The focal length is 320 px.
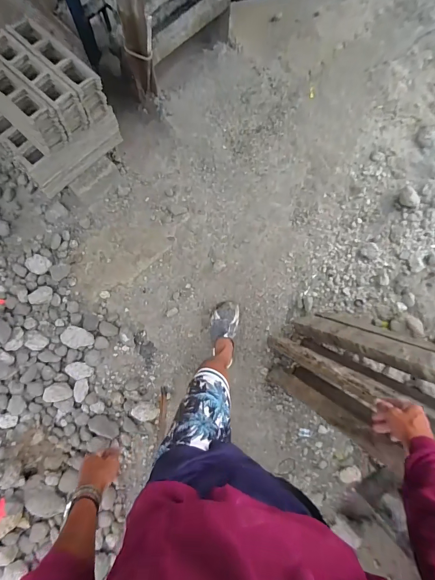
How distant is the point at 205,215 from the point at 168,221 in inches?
6.39

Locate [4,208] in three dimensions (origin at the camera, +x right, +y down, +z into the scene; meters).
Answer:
(-0.944, -0.359, 1.393)

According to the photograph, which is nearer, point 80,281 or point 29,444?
point 29,444

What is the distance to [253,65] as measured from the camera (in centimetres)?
158.2

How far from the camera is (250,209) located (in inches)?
55.05

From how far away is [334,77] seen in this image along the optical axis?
1573 millimetres

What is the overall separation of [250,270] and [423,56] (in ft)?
4.581

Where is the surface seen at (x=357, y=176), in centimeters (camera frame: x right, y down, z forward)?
(61.8, -49.8, 146.1)

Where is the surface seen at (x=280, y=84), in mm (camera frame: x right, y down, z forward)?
(295, -961, 1561)

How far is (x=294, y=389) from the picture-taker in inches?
44.65

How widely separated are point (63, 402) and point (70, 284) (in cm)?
47.7

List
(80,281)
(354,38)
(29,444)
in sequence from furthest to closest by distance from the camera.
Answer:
(354,38)
(80,281)
(29,444)

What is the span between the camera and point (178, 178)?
56.00 inches

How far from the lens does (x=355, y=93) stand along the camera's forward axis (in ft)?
5.083

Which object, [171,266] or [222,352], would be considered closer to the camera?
[222,352]

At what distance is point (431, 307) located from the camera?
1348 millimetres

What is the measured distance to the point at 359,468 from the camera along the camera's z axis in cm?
122.8

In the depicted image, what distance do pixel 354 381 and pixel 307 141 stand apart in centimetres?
109.2

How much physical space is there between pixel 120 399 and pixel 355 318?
1.029 meters

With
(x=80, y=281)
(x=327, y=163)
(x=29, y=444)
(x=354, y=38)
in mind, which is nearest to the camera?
(x=29, y=444)

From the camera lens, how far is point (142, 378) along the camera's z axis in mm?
1278

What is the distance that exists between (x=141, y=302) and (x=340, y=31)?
65.19 inches
